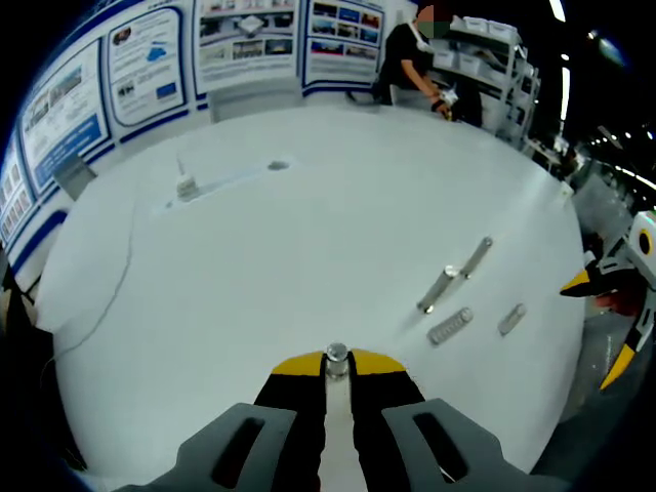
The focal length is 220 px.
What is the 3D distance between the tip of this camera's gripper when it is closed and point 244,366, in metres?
0.090

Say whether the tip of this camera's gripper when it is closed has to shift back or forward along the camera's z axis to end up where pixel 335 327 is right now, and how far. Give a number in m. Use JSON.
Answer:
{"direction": "forward", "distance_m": 0.065}

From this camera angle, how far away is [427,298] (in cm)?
18.1

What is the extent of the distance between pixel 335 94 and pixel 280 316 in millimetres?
2427

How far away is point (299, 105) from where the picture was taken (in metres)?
0.842

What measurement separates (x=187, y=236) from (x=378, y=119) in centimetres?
78.0

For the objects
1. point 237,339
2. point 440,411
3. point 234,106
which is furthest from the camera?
point 234,106

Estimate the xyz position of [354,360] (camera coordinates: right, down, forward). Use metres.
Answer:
(0.011, 0.052, 0.095)

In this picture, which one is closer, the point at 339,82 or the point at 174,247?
the point at 174,247

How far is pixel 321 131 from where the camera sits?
1.776 ft

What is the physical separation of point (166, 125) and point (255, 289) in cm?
199.7

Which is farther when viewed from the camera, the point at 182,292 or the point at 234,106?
the point at 234,106

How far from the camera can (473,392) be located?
0.134 metres

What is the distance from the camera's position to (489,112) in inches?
55.12

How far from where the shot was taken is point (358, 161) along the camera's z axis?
40.8cm

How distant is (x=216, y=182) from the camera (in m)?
0.334

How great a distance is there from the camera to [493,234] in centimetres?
28.5

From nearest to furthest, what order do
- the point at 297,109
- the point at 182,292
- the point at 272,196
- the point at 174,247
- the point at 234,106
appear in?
the point at 182,292, the point at 174,247, the point at 272,196, the point at 234,106, the point at 297,109

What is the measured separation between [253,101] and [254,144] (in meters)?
0.471

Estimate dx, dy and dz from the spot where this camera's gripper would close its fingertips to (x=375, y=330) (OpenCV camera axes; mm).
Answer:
(35, 11, 64)

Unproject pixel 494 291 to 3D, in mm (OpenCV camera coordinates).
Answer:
(201, 50, 210)

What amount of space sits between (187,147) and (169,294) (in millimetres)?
532

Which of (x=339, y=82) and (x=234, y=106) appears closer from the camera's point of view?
(x=234, y=106)

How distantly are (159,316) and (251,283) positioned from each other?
0.368ft

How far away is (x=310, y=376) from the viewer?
8.3 centimetres

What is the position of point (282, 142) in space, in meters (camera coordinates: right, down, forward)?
(-0.118, -0.259, 0.467)

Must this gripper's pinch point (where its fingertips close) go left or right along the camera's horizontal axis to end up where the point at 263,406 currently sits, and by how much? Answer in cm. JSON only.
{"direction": "left", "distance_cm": 2.8}
